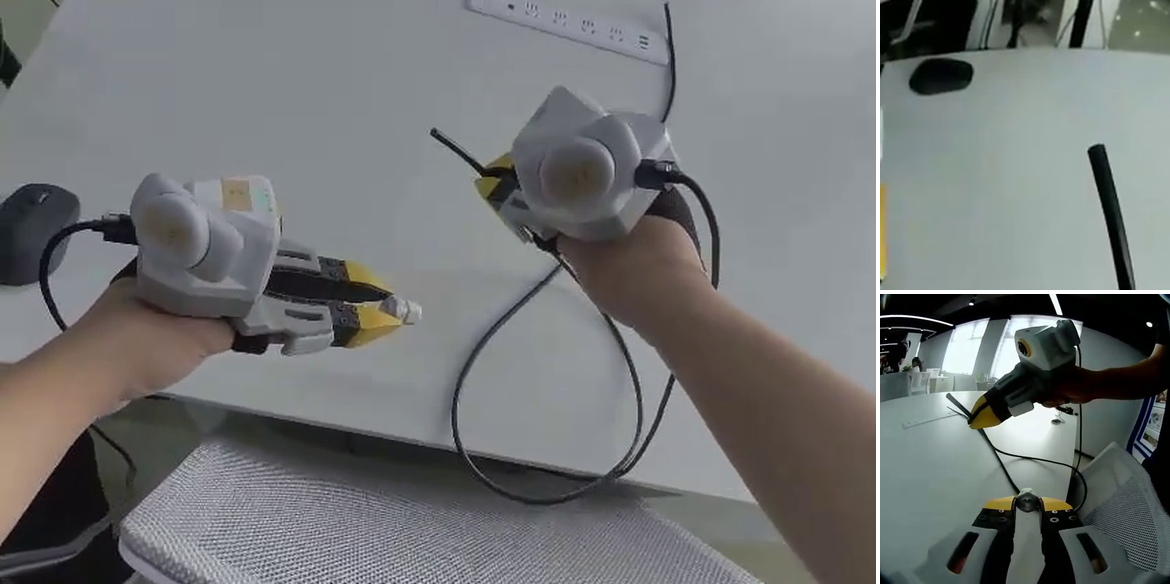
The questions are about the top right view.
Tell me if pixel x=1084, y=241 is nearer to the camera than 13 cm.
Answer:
No.
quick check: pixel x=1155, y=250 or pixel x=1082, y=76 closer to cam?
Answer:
Pixel x=1155, y=250.
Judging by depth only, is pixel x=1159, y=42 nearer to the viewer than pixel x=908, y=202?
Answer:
No.
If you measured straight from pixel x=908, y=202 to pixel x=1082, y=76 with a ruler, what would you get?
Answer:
33.6 cm.
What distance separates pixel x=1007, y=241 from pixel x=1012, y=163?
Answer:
9.7 cm.
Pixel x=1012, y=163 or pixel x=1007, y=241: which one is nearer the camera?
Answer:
Pixel x=1007, y=241.
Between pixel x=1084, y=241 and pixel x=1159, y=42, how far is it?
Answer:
270.2 cm.
